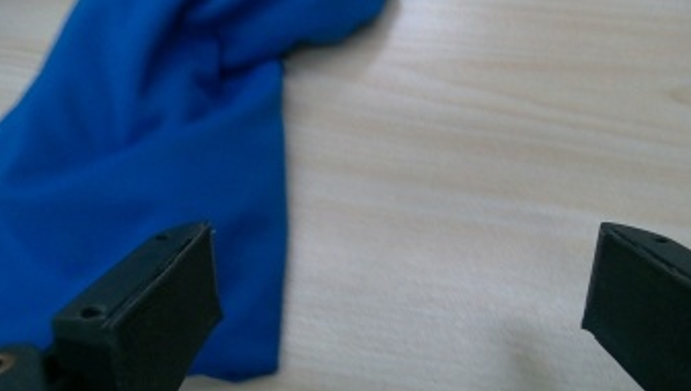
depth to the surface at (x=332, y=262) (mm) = 134
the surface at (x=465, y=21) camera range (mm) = 179
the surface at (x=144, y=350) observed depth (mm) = 65
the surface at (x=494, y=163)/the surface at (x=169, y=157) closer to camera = surface at (x=169, y=157)
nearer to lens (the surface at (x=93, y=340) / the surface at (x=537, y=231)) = surface at (x=93, y=340)
